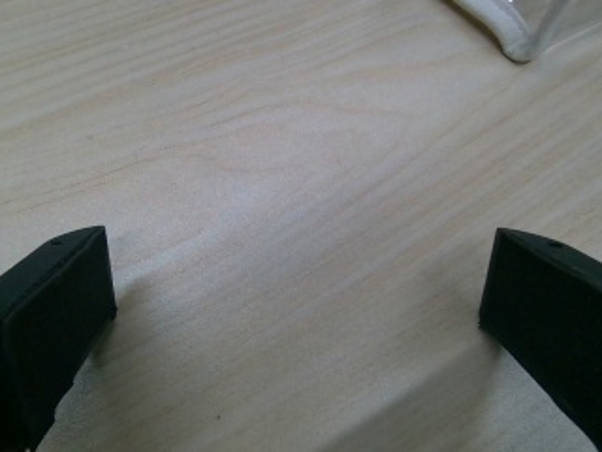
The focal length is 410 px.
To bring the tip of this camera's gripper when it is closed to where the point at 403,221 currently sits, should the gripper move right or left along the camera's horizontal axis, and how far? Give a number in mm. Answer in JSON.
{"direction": "right", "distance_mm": 28}

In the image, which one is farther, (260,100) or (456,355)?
(260,100)

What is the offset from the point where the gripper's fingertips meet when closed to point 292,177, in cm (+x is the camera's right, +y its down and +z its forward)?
(-0.2, -2.0, 0.1)

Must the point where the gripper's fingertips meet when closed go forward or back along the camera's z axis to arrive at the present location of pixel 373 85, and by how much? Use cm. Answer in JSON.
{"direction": "forward", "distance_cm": 2.0}

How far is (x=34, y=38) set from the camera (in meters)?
0.130

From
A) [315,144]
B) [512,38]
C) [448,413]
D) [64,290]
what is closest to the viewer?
[64,290]

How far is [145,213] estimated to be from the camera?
0.343 ft

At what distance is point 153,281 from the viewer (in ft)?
0.317

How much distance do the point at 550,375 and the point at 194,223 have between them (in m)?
0.081

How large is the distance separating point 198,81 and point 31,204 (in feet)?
0.203

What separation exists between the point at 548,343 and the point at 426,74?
0.309 ft

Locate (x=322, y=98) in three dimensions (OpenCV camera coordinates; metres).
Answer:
(0.006, -0.040, 0.128)

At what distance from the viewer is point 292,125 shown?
0.402 feet

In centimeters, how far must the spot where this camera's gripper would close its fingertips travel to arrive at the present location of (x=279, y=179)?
2.0

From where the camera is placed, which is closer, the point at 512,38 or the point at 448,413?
the point at 448,413

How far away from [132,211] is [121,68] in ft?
0.179

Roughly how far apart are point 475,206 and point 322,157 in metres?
0.043

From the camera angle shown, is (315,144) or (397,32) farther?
(397,32)

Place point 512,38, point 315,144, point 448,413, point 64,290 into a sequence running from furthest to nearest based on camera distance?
point 512,38 → point 315,144 → point 448,413 → point 64,290

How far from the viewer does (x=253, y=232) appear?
0.105 meters

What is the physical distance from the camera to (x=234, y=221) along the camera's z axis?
0.106 metres

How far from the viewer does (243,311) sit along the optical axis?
9.6 centimetres

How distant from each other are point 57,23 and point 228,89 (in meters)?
0.069

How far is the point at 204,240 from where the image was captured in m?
0.103

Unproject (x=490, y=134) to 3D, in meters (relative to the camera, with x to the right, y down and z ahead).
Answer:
(0.056, -0.027, 0.128)

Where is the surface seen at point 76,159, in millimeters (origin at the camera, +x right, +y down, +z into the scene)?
(-64, -19, 110)

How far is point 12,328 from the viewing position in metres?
0.053
